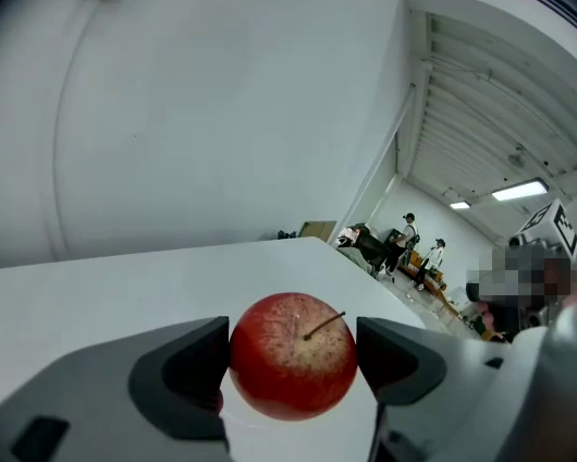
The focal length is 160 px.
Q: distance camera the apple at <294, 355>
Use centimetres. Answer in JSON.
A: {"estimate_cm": 7.6}
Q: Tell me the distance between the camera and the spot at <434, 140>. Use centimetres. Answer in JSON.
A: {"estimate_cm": 204.7}
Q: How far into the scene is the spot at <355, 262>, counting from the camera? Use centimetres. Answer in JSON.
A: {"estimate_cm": 131.6}
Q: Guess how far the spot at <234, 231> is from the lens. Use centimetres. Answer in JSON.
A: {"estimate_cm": 60.0}
